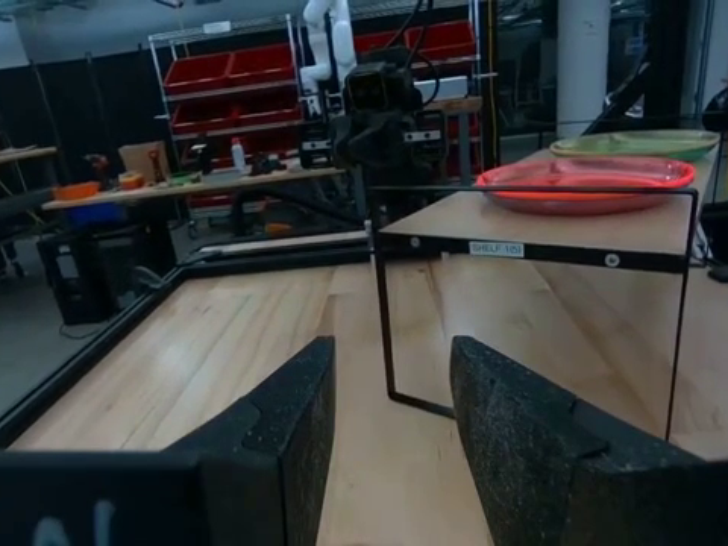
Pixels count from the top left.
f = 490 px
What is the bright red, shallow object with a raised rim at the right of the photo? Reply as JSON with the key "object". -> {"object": "plate"}
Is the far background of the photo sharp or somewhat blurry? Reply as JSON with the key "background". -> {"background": "somewhat blurry"}
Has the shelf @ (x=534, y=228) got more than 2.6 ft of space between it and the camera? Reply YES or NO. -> NO
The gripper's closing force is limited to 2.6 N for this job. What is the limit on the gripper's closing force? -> The closing force is limited to 2.6 N.
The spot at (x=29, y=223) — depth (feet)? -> I'd say 11.9 ft.
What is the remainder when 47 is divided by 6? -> The remainder is 5
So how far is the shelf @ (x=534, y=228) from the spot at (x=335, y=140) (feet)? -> About 0.9 ft.
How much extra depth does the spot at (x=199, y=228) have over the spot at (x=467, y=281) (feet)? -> Estimated 12.0 ft.
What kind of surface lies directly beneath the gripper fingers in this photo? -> It is a light-coloured wooden tabletop.
